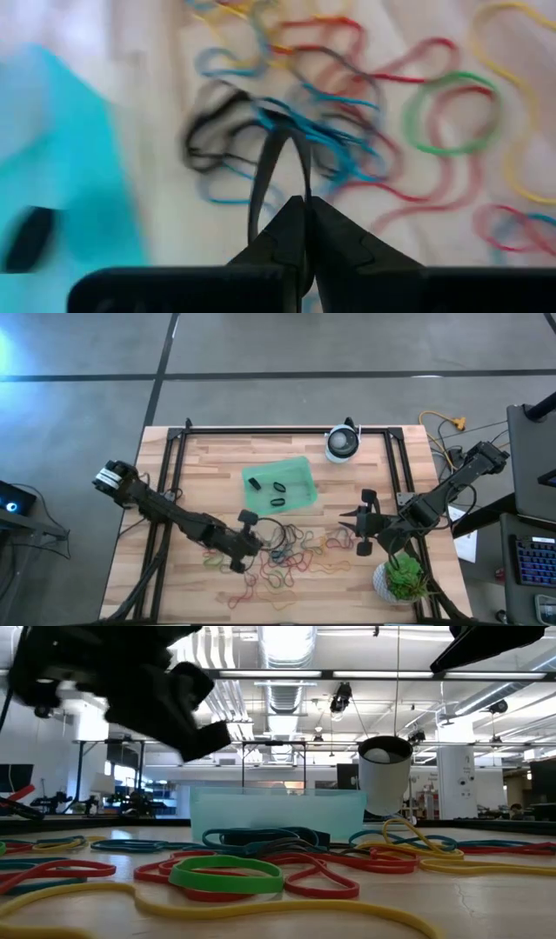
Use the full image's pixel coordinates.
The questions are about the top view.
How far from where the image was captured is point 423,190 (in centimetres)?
17.1

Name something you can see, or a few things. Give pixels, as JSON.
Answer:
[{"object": "thin dark band", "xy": [279, 161]}]

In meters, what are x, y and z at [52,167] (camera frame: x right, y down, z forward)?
(-0.216, 0.009, 0.263)

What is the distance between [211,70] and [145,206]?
12.8cm

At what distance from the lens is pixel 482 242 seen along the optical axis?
15.4 cm

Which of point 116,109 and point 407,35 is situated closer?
point 407,35

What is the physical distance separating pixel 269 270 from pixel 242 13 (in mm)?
272

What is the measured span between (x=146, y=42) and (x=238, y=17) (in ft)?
0.329

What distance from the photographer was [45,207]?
236 millimetres

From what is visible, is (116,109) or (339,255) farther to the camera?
(116,109)

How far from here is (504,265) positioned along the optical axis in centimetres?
15.3

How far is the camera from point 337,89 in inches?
8.22

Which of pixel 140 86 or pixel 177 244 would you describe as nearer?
pixel 177 244

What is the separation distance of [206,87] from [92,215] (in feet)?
0.472

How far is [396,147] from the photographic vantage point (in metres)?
0.183

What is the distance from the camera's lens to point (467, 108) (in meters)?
0.179

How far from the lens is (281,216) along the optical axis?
85 millimetres

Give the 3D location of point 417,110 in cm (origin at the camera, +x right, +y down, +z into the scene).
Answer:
(9.2, -3.2, 18.8)
